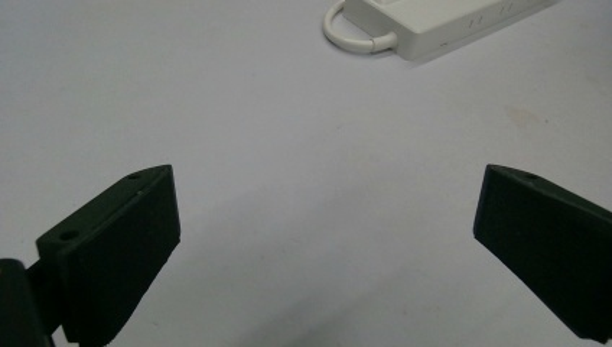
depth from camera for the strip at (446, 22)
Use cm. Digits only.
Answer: 24.3
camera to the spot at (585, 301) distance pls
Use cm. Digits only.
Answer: 6.6
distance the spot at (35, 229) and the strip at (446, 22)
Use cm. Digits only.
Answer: 29.9
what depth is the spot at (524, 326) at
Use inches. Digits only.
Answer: 5.4
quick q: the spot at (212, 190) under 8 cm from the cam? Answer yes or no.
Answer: no
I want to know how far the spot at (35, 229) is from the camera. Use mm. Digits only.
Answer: 156
